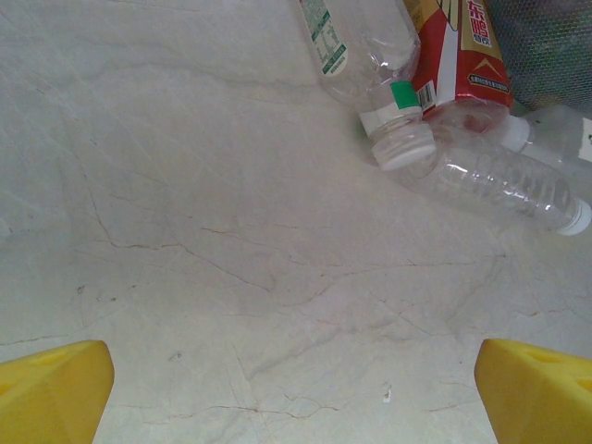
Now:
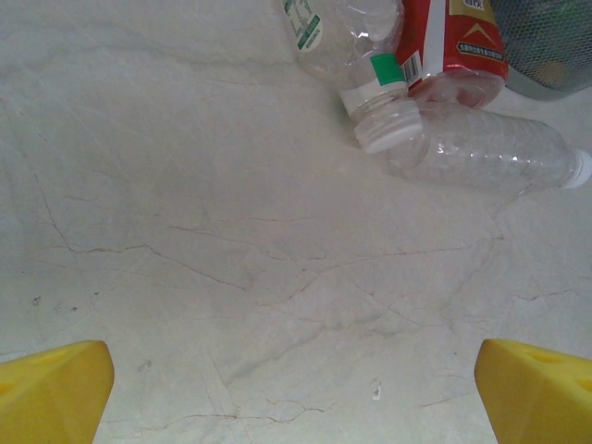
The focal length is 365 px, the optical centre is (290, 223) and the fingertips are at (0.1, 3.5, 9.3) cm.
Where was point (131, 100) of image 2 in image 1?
[172, 112]
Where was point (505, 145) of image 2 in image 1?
[509, 172]
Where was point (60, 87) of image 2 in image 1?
[110, 97]
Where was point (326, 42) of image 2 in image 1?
[349, 68]
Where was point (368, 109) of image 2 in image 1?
[386, 130]
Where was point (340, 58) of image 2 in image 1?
[362, 84]
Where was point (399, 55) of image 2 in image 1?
[414, 82]
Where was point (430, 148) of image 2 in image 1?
[441, 169]
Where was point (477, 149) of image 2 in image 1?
[484, 172]
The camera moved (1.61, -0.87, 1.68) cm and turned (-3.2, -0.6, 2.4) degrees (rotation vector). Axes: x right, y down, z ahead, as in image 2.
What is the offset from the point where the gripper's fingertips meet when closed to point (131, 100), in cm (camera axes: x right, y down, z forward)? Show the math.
In image 1: (172, 112)
Lens distortion: small
With the camera's turn undone = (172, 112) rotated by (3.2, 0.6, -2.4) degrees = (169, 95)
Shift in x = 169 - 131 = 38 px
Pixels from centre = 169 - 290 = -121 px
Depth = (focal length * move right - pixels from centre * move ahead) / shift = (365 * 1.61 - (-121) * 1.68) / 38 = (587.65 - (-203.28)) / 38 = 790.93 / 38 = 20.8 cm
Right of the camera ~ -9.2 cm
Down from the camera ~ -7.1 cm
From the fingertips = (right, down, depth) - fingertips = (-9.2, -7.1, 20.8) - (0.1, 3.5, 9.3) = (-9.3, -10.6, 11.5) cm
Is that point where the fingertips would close? no
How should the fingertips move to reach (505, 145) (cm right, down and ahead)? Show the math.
In image 1: (509, 172)
Lens distortion: small
With the camera's turn undone = (509, 172) rotated by (3.2, 0.6, -2.4) degrees = (514, 141)
Shift in x = 514 - 505 = 9 px, too small to triangulate
Depth by eye ~ 23.1 cm
Right of the camera ~ 13.8 cm
Down from the camera ~ -5.0 cm
From the fingertips = (right, down, depth) - fingertips = (13.8, -5.0, 23.1) - (0.1, 3.5, 9.3) = (13.7, -8.5, 13.8) cm
Is that point where the fingertips would close? no
